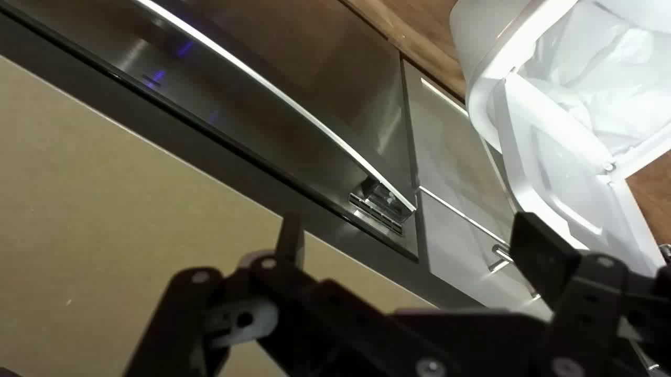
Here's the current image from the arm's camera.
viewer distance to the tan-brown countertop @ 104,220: 31.3 centimetres
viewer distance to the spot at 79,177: 29.0 centimetres
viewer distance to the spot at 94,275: 35.0 centimetres
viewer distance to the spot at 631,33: 69.7 centimetres
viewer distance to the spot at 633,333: 11.4 centimetres
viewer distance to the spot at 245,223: 30.7 centimetres
